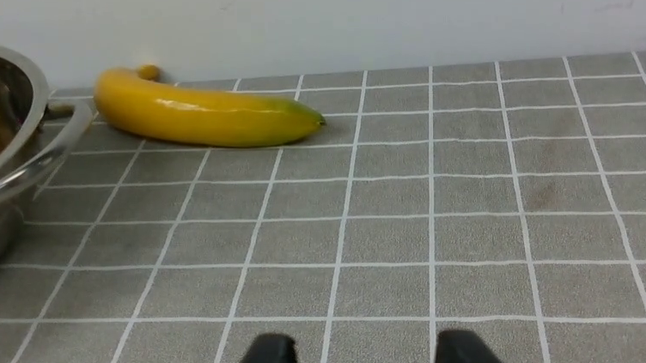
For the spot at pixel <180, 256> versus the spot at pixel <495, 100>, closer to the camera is the spot at pixel <180, 256>.
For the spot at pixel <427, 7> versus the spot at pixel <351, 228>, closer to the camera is the spot at pixel <351, 228>.
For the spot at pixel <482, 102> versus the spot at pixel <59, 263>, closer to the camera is the spot at pixel <59, 263>.
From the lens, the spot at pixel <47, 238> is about sixteen inches away.
